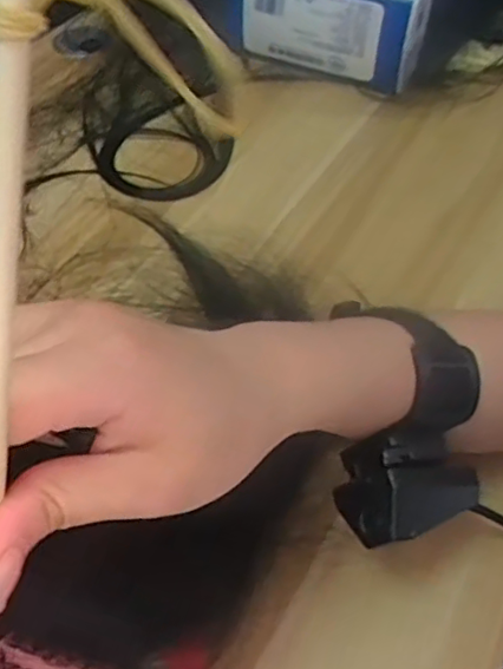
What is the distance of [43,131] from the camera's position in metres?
0.621

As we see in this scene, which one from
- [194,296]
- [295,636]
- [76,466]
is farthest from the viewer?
[194,296]

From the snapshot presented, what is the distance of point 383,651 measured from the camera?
13.80 inches

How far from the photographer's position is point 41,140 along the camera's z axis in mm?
613

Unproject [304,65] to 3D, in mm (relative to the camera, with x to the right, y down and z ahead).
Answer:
(48, -252, 679)

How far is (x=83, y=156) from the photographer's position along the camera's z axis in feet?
1.916

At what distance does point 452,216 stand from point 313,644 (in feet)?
1.179

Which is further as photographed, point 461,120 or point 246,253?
point 461,120

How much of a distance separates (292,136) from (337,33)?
10.6 centimetres

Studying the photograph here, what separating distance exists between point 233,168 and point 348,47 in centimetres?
17.0

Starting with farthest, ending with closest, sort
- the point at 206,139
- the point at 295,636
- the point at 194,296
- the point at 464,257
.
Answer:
the point at 206,139 > the point at 464,257 > the point at 194,296 > the point at 295,636

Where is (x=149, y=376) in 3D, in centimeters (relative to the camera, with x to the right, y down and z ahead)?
(-2.8, 1.2, 19.4)

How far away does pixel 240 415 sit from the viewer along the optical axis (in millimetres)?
221

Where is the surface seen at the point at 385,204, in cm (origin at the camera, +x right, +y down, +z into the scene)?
(10.4, -10.2, 57.6)

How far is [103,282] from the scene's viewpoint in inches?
19.48

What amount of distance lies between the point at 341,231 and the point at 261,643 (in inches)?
12.13

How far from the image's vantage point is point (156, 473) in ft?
0.669

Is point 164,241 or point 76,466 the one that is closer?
point 76,466

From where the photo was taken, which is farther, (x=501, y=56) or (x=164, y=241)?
(x=501, y=56)

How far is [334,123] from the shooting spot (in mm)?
637

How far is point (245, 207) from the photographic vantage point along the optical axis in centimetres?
54.7

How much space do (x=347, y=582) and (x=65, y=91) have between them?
505mm

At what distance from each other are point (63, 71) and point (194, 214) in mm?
260
